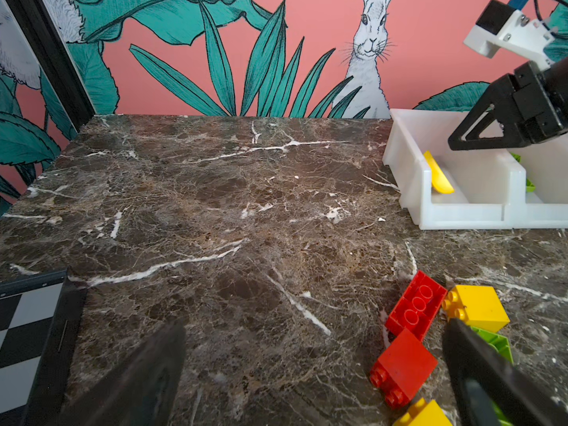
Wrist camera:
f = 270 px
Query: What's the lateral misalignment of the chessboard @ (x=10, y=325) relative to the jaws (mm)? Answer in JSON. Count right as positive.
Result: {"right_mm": -225}
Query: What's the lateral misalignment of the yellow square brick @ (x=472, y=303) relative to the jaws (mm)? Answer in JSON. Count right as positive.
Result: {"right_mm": 149}
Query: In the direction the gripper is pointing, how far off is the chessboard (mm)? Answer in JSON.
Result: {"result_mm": 69}
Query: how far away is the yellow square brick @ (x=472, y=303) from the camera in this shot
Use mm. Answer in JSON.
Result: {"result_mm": 246}
